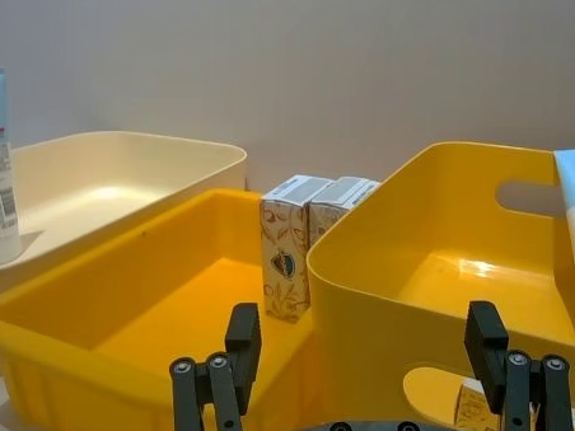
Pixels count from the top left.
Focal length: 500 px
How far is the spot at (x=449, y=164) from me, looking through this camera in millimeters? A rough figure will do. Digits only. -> 453
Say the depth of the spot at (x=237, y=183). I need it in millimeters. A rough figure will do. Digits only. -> 544
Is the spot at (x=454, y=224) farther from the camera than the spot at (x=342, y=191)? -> Yep
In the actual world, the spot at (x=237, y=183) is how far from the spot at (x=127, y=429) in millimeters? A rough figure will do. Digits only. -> 327
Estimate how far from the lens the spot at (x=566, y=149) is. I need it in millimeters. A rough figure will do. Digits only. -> 424
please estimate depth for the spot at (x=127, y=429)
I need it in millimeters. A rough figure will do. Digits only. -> 248
